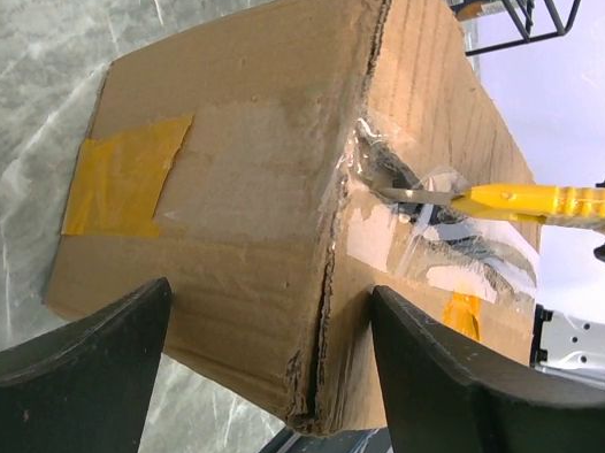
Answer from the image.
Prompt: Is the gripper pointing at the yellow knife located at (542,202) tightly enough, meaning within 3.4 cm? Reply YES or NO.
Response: NO.

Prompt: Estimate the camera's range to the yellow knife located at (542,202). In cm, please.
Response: 12.2

